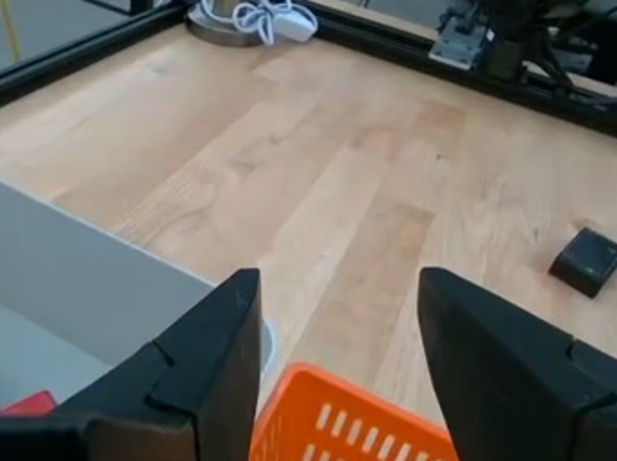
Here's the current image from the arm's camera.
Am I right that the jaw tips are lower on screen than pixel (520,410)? no
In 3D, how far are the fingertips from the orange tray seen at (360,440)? 6.2 inches
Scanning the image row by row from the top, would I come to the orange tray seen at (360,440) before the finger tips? no
